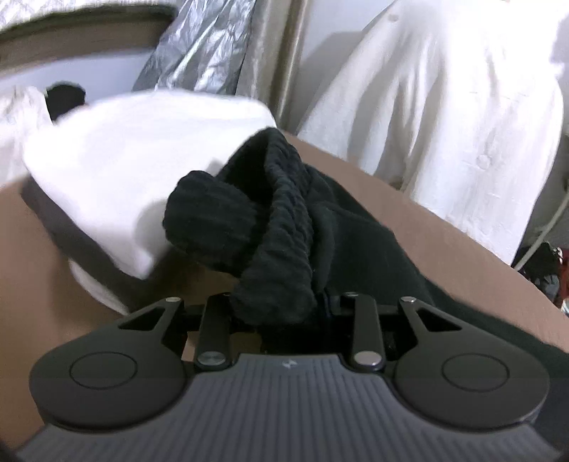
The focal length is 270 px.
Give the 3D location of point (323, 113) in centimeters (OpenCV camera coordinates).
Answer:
(12.0, -42.1, 85.2)

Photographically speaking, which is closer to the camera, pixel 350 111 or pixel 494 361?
pixel 494 361

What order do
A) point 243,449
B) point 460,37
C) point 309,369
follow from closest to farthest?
point 243,449
point 309,369
point 460,37

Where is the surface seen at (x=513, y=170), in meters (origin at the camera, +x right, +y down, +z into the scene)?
(0.694, -0.201, 0.585)

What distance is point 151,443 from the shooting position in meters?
0.034

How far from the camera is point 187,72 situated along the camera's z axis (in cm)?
84.8

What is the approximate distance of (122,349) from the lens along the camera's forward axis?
6.0cm

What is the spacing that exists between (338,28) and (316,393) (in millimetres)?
1306

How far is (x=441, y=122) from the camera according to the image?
61.9cm

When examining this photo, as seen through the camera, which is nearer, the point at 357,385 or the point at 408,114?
the point at 357,385

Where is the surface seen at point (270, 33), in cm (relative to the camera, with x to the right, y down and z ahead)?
(-7.8, -84.0, 87.4)

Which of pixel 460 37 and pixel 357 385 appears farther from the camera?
pixel 460 37

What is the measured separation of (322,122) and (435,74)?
425mm

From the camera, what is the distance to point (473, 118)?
585 mm

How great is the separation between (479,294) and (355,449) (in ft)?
1.838

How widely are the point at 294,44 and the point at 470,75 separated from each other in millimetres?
743

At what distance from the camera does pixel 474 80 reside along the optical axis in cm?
54.1

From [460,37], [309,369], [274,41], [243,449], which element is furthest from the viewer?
[274,41]

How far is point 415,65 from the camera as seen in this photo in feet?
2.010

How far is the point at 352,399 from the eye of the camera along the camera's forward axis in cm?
5.0

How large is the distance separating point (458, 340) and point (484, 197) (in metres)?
0.820

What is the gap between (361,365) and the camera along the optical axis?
0.061m

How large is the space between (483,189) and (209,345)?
863mm
